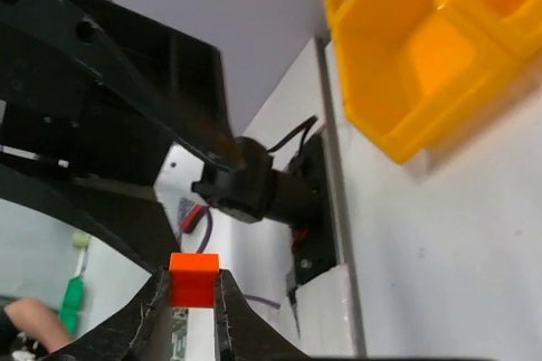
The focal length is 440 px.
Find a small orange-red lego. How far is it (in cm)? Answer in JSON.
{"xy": [192, 264], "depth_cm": 14.1}
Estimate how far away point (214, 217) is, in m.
0.968
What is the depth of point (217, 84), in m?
0.200
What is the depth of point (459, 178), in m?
0.357
